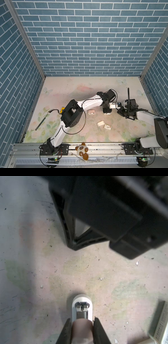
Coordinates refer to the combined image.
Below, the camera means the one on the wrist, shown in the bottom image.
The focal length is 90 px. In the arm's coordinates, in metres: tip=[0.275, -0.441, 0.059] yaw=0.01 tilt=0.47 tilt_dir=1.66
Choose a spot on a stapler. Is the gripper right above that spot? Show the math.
Stapler: pixel (82, 307)
Going straight down, the gripper lands at: (81, 315)
Gap right in the image ≈ 0.001 m
Gap up in the image ≈ 0.006 m
Image right, in the arm's axes = (cos(yaw), sin(yaw)) = (cos(0.01), sin(0.01)) = (1.000, 0.010)
Image up, in the arm's axes = (-sin(yaw), cos(yaw)) = (-0.010, 1.000)
Move = gap right · image right + gap up · image up = 0.001 · (1.000, 0.010) + 0.006 · (-0.010, 1.000) = (0.001, 0.006) m
New position = tip + move = (0.275, -0.441) + (0.001, 0.006) = (0.276, -0.435) m
Distance to move = √(0.001² + 0.006²) = 0.006 m
Lined up (within 0.02 m)? 0.006 < 0.02, so yes
